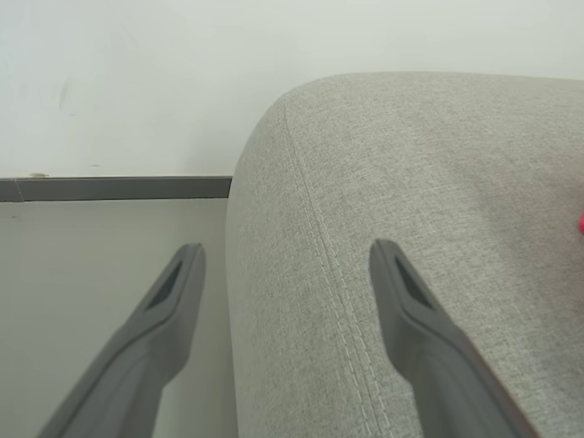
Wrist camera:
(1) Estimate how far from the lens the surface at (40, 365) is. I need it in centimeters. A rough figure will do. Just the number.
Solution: 47
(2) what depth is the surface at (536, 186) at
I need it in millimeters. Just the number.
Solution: 230
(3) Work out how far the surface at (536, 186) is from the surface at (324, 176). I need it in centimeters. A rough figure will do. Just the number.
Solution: 11
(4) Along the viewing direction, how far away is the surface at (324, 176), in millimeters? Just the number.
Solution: 254
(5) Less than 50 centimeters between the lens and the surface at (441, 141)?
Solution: Yes
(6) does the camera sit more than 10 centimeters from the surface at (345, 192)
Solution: Yes
